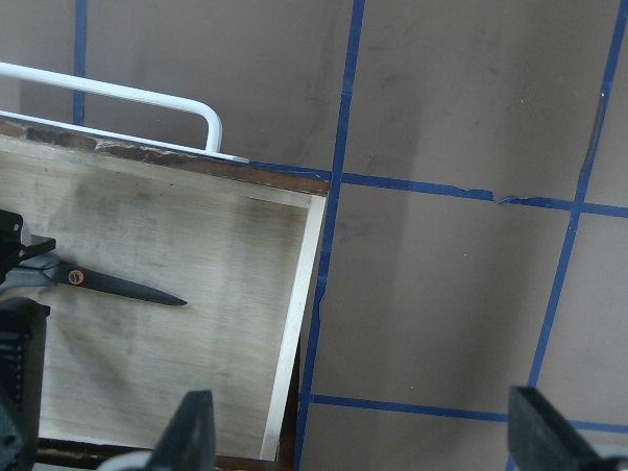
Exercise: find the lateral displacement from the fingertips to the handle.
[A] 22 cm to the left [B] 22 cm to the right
A
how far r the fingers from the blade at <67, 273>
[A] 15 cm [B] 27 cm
B
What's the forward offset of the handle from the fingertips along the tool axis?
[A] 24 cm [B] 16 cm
B
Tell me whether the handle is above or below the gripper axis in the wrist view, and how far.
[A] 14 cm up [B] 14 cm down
A
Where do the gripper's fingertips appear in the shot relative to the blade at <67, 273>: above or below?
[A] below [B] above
A
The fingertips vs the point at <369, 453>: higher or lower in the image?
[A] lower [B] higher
B
